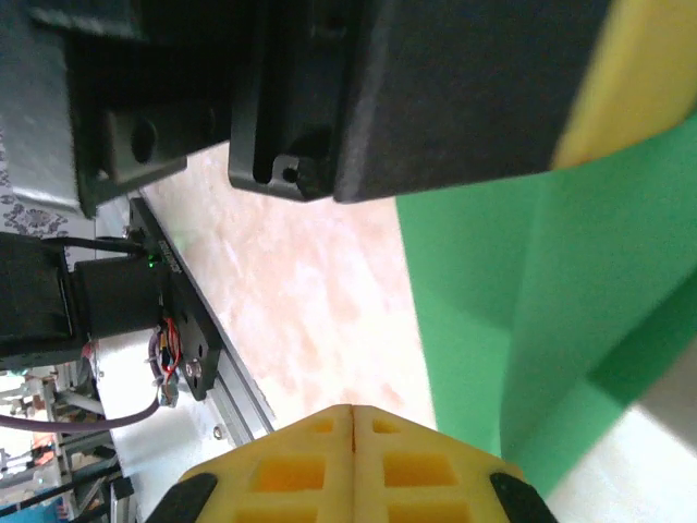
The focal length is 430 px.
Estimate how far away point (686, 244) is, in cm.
8.7
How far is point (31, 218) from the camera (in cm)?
56.2
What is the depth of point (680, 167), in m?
0.086
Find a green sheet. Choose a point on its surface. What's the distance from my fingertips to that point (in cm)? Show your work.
Where the fingertips would meet: pixel (351, 428), depth ≈ 9.3 cm
Green sheet: pixel (536, 271), depth ≈ 11.2 cm
Ahead = object depth - fingertip depth = 11.2 - 9.3 = 1.9 cm
Right of the fingertips ≈ 4.9 cm
Down from the fingertips ≈ -3.4 cm
Straight-line distance = √(ahead² + right² + down²) = √(1.9² + 4.9² + (-3.4)²) = 6.3 cm
